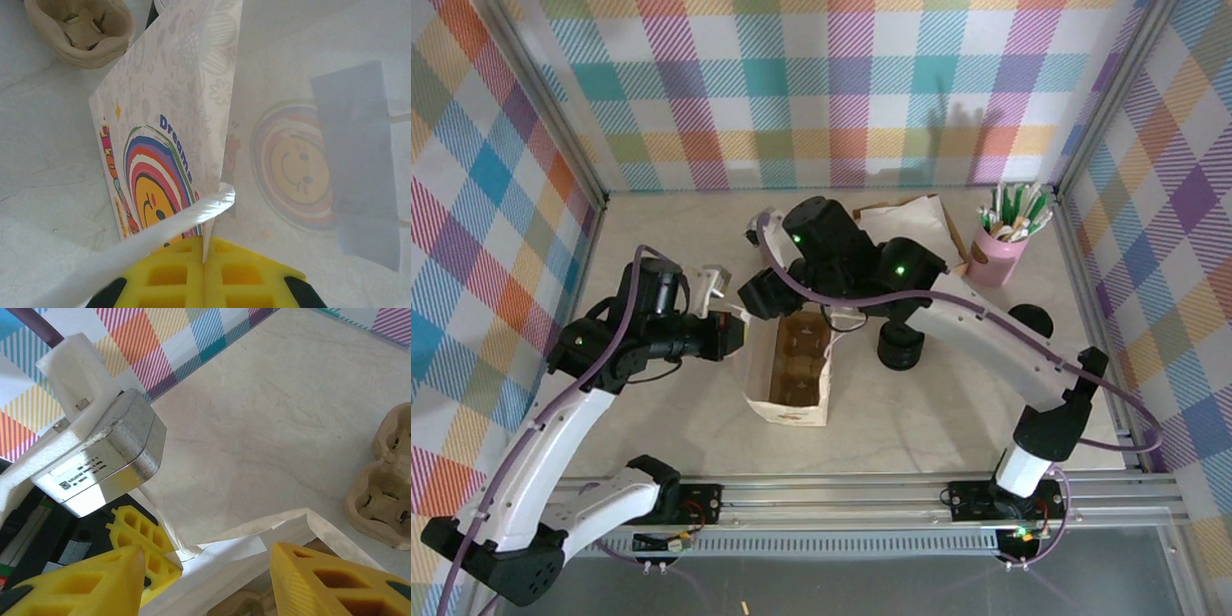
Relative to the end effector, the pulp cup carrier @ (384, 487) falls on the right.
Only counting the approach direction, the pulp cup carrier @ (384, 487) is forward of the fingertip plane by 25.0 centimetres.
